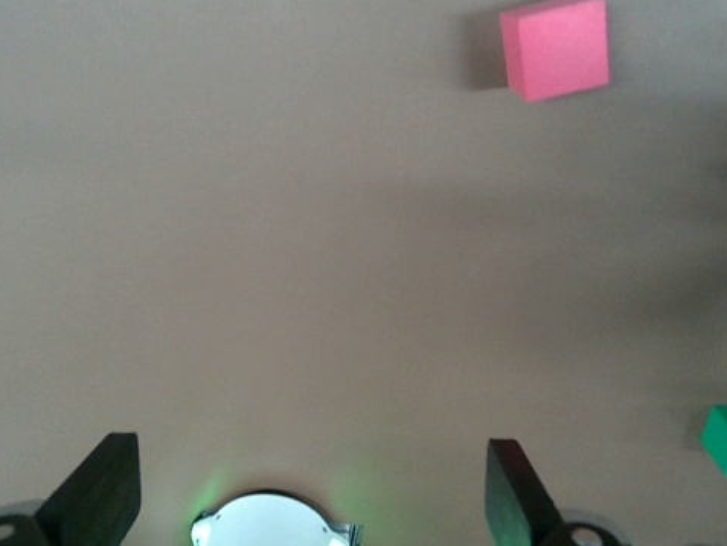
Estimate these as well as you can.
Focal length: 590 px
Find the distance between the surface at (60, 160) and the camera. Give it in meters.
about 0.511 meters
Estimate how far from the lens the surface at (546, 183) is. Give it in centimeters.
about 51.7 centimeters
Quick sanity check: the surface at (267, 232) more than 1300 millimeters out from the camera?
no
